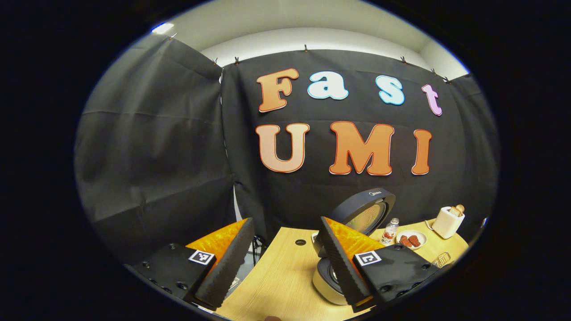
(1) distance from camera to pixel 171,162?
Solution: Close to 50.4 cm.
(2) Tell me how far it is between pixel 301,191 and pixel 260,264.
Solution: About 52.5 cm, straight-line.
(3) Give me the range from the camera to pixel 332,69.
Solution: Approximately 68.9 cm.
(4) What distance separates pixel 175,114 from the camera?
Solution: Approximately 52.6 cm.
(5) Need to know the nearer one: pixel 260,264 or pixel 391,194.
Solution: Pixel 391,194 is closer.
